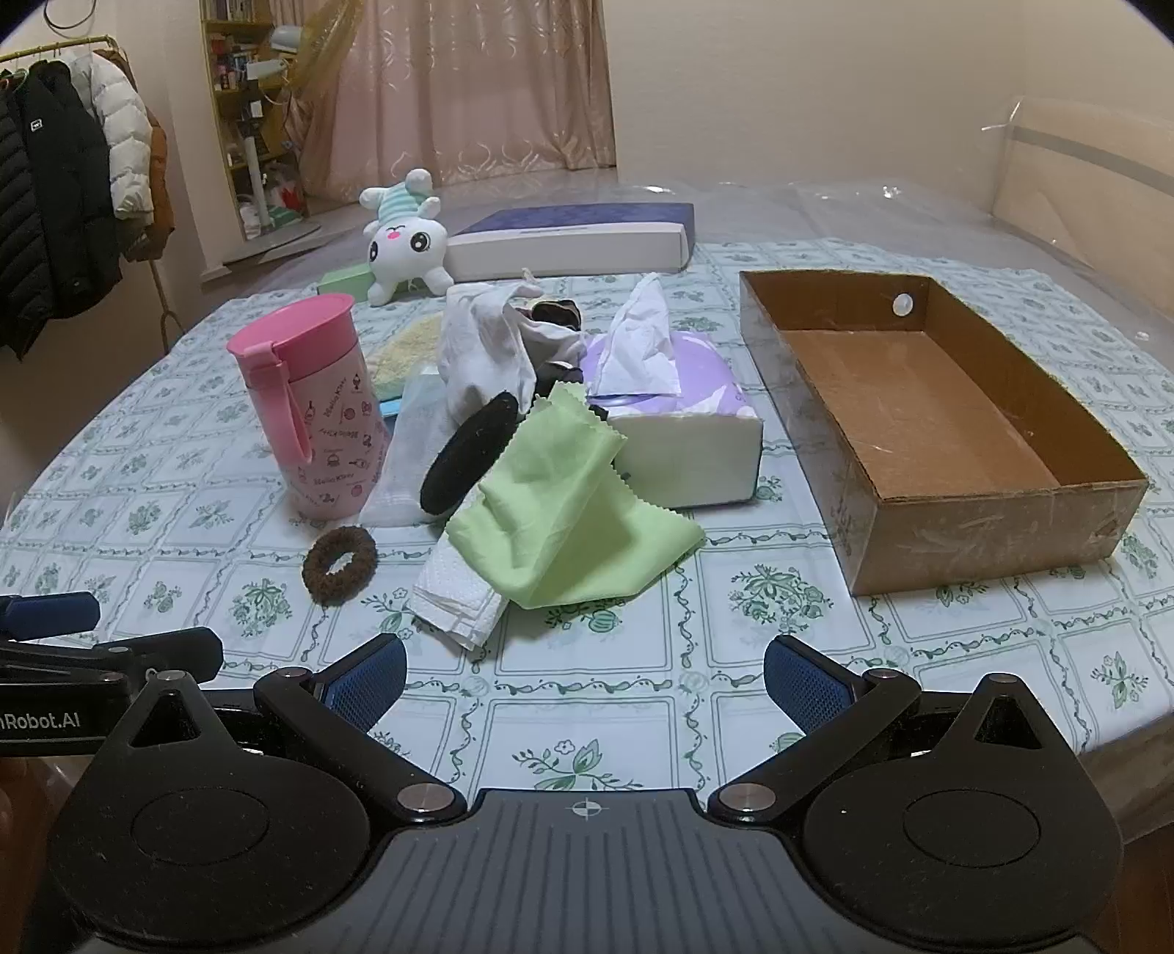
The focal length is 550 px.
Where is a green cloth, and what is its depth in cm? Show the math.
Pixel: (552, 528)
Opposite edges: (504, 450), (626, 596)
Apparent size = √((626 - 504)² + (596 - 450)²) = 190 px
Physical size ≈ 9.5 cm
Distance from the camera = focal length · physical size / apparent size = 550 · 9.5 / 190 = 27.5 cm
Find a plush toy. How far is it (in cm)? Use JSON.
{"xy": [409, 243], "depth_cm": 64.9}
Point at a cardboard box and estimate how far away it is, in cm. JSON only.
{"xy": [947, 459], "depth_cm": 32.9}
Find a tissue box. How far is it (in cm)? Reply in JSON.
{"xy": [695, 448], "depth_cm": 29.2}
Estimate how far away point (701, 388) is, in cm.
29.5
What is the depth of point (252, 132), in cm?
129.2
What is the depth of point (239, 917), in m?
0.034
